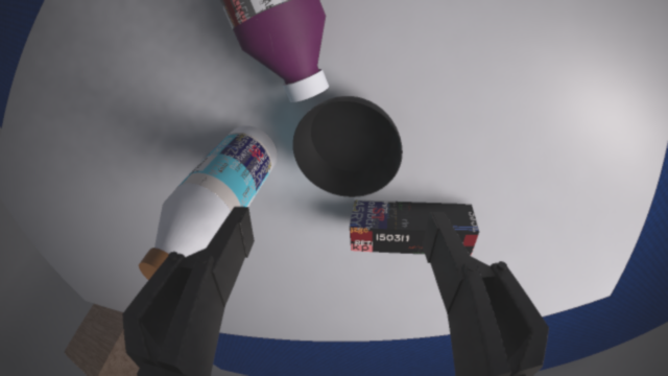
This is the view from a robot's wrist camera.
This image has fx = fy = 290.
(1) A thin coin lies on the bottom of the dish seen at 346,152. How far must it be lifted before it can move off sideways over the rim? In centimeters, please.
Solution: 2.8
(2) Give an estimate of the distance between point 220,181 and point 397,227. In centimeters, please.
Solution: 15.3
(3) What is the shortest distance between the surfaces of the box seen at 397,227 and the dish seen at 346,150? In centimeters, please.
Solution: 2.8
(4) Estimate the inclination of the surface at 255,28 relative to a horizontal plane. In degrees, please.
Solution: 9
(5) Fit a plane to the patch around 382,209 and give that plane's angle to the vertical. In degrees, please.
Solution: 0
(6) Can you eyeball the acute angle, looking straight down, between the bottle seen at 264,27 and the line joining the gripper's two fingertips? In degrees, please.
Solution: 69
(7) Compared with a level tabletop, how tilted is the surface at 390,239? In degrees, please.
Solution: 0
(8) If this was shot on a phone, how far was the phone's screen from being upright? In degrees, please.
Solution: 52
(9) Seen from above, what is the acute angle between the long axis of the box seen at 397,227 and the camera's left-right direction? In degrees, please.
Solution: 5
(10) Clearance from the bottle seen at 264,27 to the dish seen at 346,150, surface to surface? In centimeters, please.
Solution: 1.0
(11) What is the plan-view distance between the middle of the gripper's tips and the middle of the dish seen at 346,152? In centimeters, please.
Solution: 0.8
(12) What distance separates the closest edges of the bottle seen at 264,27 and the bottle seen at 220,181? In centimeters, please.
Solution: 6.0
